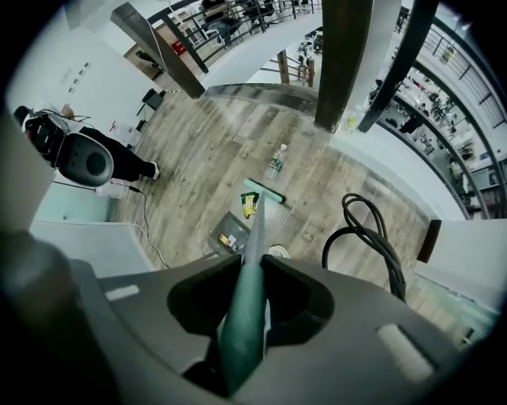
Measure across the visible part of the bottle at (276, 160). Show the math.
Actual size: about 24.9 cm
Opposite edges: (267, 179), (285, 144)
Size in the image = sqrt((285 - 267)^2 + (179 - 144)^2) = 39 px
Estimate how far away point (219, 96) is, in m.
1.020
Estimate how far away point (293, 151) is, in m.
0.732
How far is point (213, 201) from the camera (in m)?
0.859
